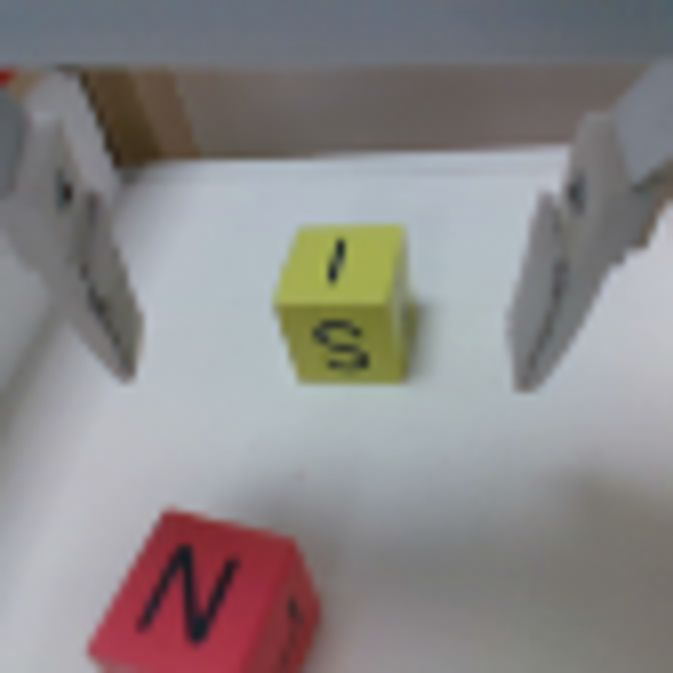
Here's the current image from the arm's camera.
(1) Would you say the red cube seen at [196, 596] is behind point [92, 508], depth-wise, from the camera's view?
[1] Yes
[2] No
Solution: [2] No
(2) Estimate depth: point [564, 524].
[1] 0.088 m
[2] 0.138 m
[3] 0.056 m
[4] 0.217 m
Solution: [4] 0.217 m
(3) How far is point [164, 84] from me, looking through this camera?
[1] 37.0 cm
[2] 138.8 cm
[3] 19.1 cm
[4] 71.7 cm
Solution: [1] 37.0 cm
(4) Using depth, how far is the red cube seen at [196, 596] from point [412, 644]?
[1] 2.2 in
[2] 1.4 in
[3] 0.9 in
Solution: [1] 2.2 in
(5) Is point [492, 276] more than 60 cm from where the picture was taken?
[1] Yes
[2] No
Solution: [2] No
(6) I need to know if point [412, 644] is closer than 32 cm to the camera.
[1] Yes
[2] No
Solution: [1] Yes
